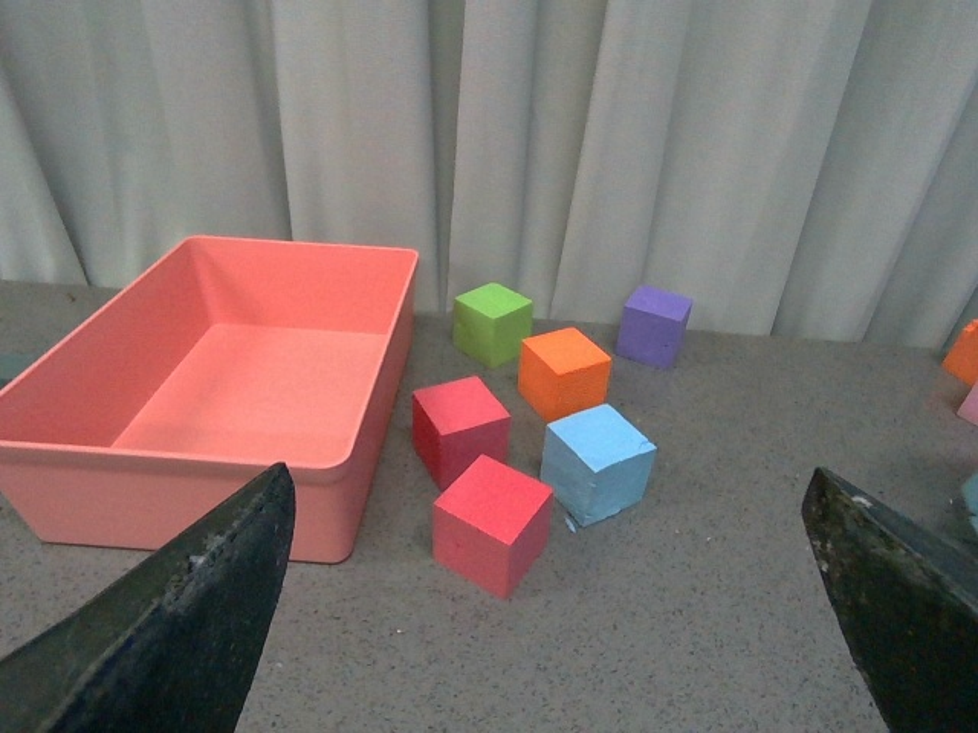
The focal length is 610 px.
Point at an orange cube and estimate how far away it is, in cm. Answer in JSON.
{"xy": [566, 370], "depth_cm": 53.3}
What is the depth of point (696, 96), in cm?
59.8
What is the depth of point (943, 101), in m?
0.57
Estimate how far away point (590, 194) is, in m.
0.64
